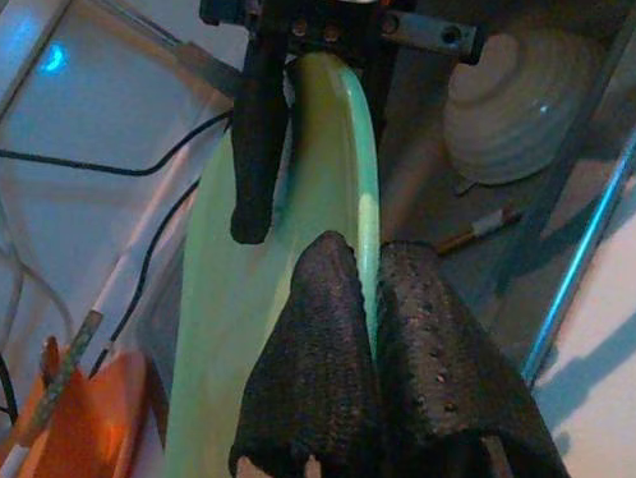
Operator: Straight-line distance, pixel (326, 279) to the thin stick-like utensil at (475, 229)? (Unit: cm)
Robot: 37.5 cm
Operator: Give the depth of the thin stick-like utensil at (475, 229) relative to the camera. (Unit: cm)
Robot: 42.9 cm
Operator: Need to know the nearer one: pixel (142, 212) or pixel (134, 460).
Robot: Pixel (134, 460)
Operator: What's the range from the camera to pixel (351, 59)? (Unit: cm)
Robot: 15.7 cm
Operator: How far away does pixel (465, 145) sit from the point where this was shot? (Unit: cm)
Robot: 44.5 cm
Operator: From the viewpoint of this shot, is pixel (437, 192) under 100 cm away? Yes or no?
Robot: Yes
